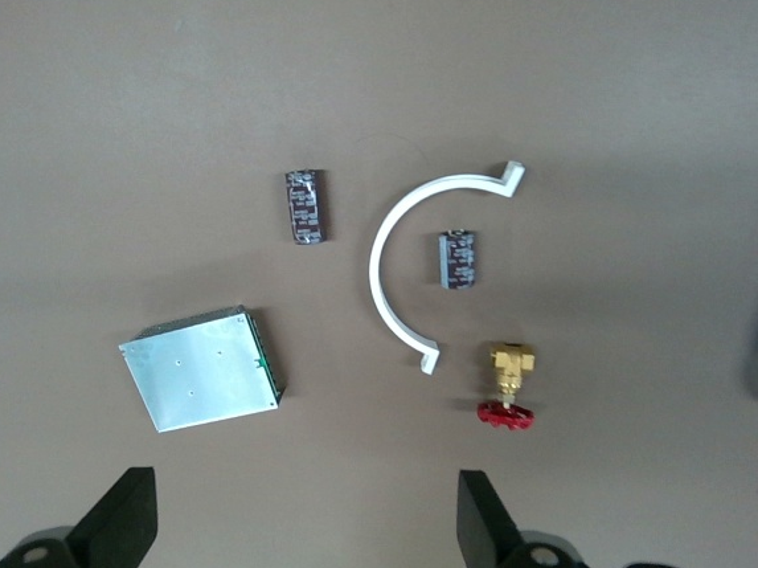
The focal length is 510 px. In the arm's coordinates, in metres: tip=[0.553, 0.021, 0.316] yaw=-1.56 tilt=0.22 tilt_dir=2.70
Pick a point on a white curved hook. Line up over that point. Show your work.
White curved hook: at (503, 186)
Spot straight below the gripper: (361, 272)
Gap right in the image ≈ 0.118 m
Gap up in the image ≈ 0.079 m
Image right, in the arm's axes = (cos(yaw), sin(yaw)) = (cos(-1.56), sin(-1.56)) = (0.011, -1.000)
Image up, in the arm's axes = (-sin(yaw), cos(yaw)) = (1.000, 0.011)
Move = gap right × image right + gap up × image up = 0.118 × (0.011, -1.000) + 0.079 × (1.000, 0.011) = (0.080, -0.117) m
Goal = tip + move = (0.553, 0.021) + (0.080, -0.117) = (0.633, -0.096) m
Length of the move = √(0.080² + (-0.117)²) = 0.142 m
Lined up already (within 0.02 m)? 0.142 ≥ 0.02, so no
